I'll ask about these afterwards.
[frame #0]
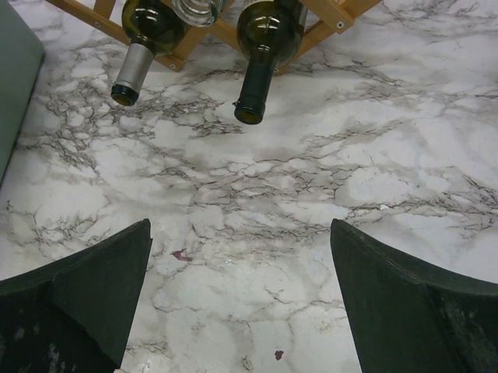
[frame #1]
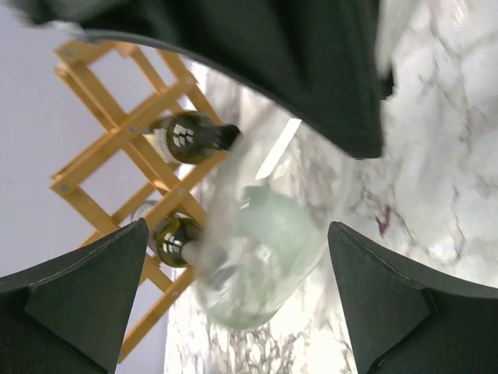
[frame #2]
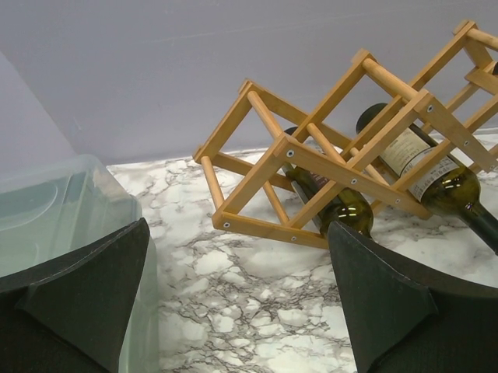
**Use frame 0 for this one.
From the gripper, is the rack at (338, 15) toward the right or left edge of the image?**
Right.

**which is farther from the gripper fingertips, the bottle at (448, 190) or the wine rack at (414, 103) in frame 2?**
The bottle.

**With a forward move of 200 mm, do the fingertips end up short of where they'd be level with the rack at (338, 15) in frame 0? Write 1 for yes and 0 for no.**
1

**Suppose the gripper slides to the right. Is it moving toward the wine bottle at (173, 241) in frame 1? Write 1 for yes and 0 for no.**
0

